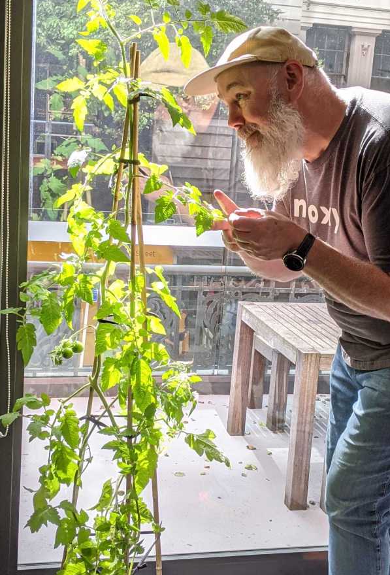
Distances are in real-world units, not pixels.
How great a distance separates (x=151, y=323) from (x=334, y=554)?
0.72 metres

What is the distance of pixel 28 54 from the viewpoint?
1.85 meters

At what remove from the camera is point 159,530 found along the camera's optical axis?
1692 mm

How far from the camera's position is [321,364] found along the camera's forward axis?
2.17 metres

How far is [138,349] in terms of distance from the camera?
1.61 m

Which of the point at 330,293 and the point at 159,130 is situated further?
the point at 159,130

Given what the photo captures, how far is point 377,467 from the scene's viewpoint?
162cm

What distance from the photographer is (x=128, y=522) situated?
1.68 m

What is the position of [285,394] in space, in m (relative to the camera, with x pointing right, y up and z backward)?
(0.28, -0.34, -2.21)

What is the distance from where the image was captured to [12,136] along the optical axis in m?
1.83

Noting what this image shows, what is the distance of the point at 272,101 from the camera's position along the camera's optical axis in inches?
66.3

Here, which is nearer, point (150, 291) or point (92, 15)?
point (92, 15)

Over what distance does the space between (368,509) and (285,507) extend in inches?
25.1

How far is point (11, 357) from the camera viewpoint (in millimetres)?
1956

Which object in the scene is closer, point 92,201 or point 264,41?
point 264,41

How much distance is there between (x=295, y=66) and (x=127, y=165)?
0.47 m

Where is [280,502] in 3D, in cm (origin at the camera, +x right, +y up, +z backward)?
(27, -68, -223)

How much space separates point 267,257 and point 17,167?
2.39ft

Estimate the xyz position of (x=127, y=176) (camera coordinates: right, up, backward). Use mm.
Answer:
(-173, 286, -1795)

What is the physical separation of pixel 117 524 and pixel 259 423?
717 millimetres

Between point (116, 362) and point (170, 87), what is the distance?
82 cm
